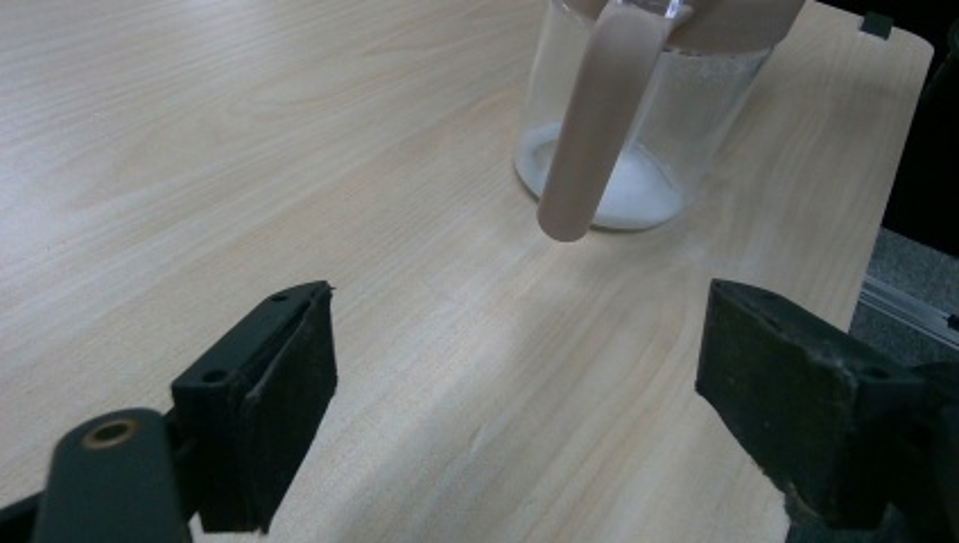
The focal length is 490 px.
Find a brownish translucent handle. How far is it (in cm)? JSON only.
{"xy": [629, 30], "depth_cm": 11.9}
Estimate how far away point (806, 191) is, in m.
0.235
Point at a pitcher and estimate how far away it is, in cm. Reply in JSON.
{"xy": [648, 64], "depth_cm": 12.2}
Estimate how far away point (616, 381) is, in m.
0.156
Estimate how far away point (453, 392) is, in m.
0.147
